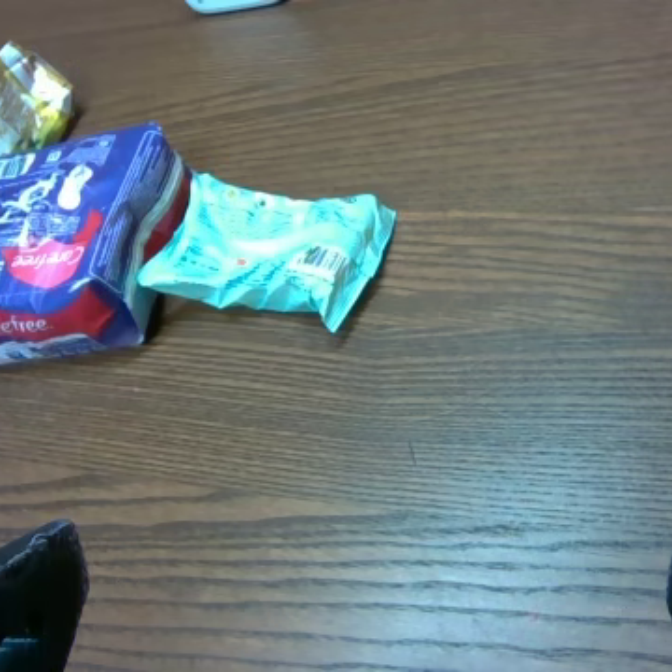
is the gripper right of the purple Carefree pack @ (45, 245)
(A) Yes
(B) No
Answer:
A
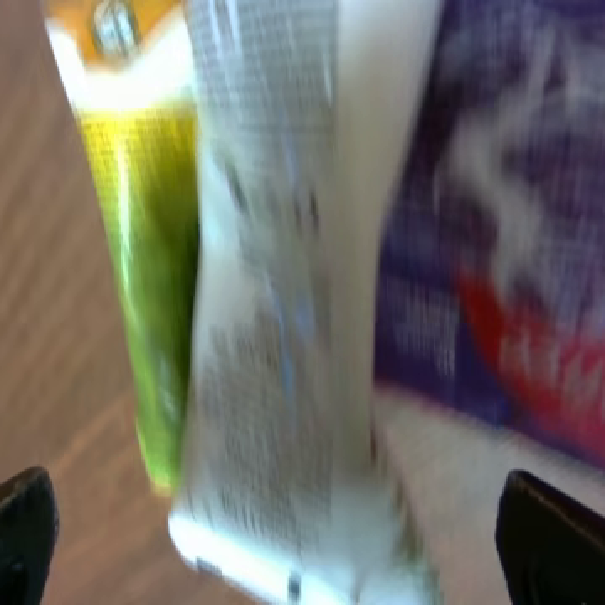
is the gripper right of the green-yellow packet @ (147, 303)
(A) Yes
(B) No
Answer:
A
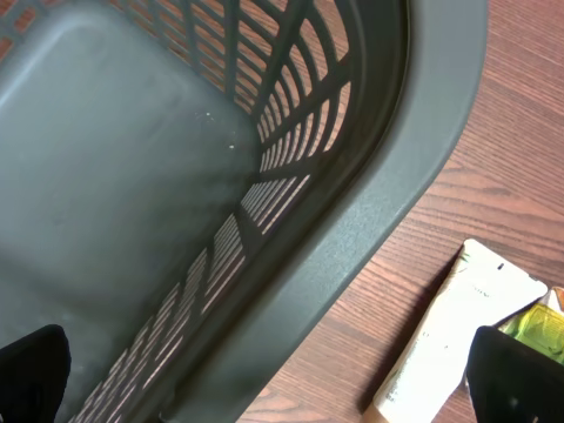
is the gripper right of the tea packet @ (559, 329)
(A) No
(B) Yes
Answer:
A
